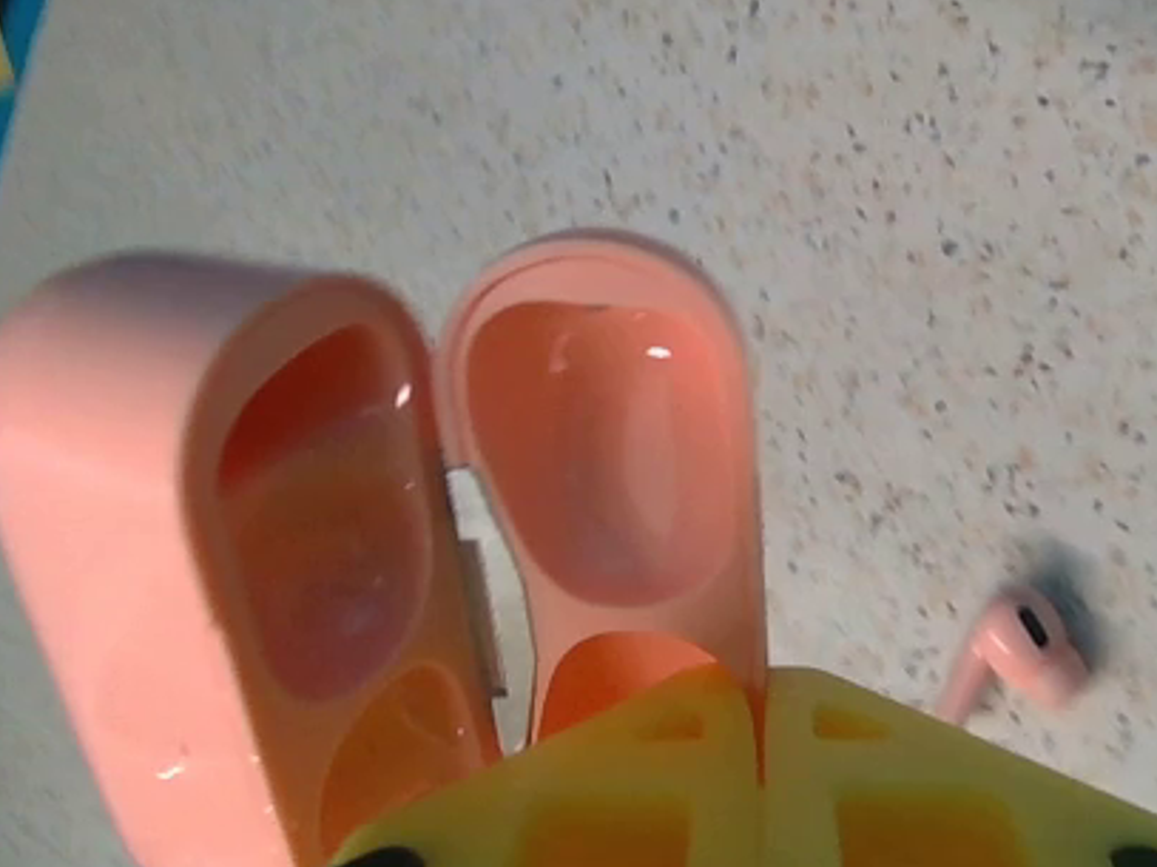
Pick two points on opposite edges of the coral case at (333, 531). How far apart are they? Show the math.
Actual size ≈ 5.4 cm
Opposite edges: (46, 657), (742, 354)
Size in the image = √((742 − 46)² + (657 − 354)²) = 759 px
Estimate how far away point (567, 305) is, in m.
0.081
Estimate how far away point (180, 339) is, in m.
0.067
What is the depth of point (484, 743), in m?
0.094
